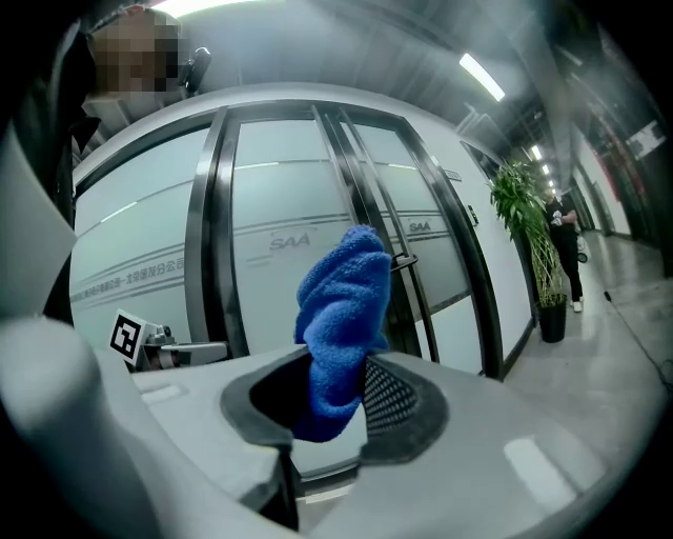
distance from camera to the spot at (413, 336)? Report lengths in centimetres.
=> Around 74.8cm.
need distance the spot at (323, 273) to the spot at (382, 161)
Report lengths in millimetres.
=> I get 1292mm.
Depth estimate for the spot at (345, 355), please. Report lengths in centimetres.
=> Its depth is about 8.9cm.
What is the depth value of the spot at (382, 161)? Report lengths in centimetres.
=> Approximately 104.3cm.
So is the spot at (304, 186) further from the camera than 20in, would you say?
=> yes
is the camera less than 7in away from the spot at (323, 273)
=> yes
